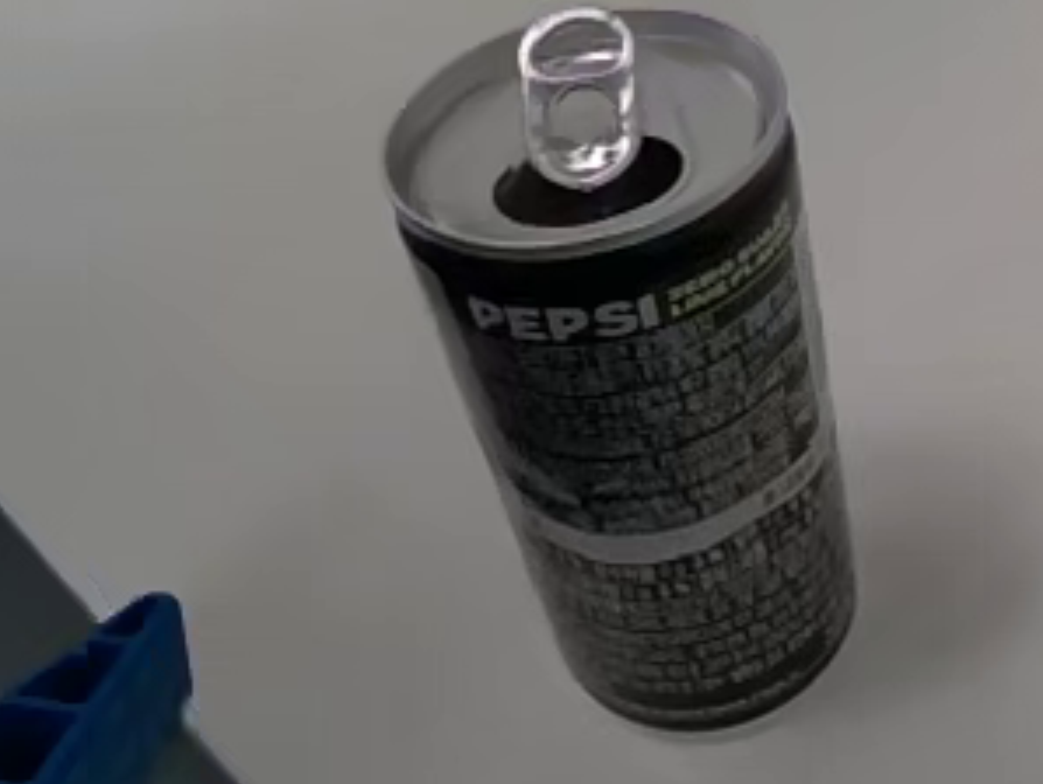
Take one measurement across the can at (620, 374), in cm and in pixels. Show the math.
Actual span ~ 4.8 cm
Edges: (472, 404), (822, 334)
Span in the image = sqrt((822 - 472)**2 + (404 - 334)**2) = 357 px
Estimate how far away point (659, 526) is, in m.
0.185
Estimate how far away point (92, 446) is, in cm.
29.5
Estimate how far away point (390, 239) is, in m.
0.336
